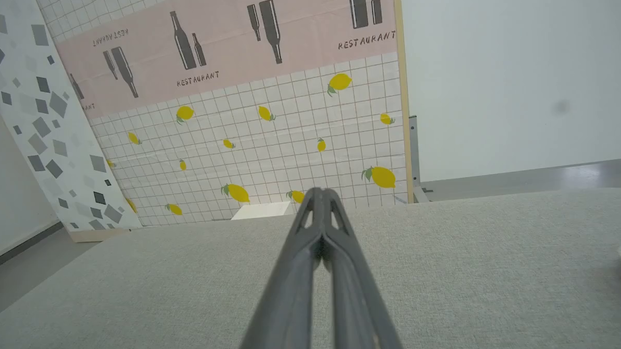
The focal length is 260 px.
In this image, the depth of the surface at column 267, row 166 is roughly 1001 millimeters.
The depth of the surface at column 434, row 275 is 276 millimeters.
Looking through the camera, the surface at column 65, row 249 is about 1388 millimeters away.
Of the pair the surface at column 258, row 73 and the surface at column 432, row 128, the one farther out is the surface at column 432, row 128.
The distance between the lens and the surface at column 581, row 285 is 224 millimeters.
